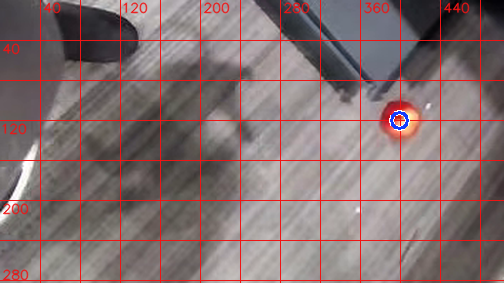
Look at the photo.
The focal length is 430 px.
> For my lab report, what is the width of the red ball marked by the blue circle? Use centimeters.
6.1 centimeters
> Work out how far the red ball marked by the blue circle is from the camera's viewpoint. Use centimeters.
61.5 centimeters
